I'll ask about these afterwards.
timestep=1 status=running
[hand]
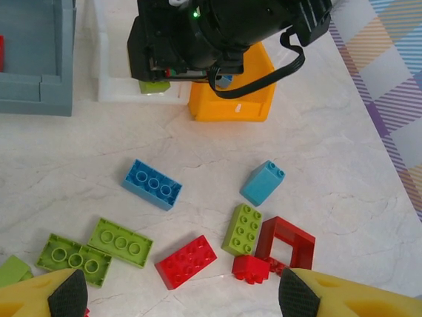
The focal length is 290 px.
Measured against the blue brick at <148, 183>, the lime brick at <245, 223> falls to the right in the image.
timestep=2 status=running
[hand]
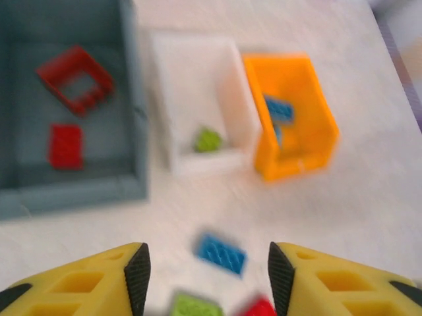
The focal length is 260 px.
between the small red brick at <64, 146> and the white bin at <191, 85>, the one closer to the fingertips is the small red brick.
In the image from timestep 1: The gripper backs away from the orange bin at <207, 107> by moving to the left.
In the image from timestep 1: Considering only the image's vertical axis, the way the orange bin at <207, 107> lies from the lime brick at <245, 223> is up.
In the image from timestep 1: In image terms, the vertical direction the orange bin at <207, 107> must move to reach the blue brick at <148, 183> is down.
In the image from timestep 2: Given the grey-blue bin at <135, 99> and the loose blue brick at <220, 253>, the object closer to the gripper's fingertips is the grey-blue bin.
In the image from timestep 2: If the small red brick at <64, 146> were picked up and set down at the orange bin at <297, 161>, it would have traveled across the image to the right.
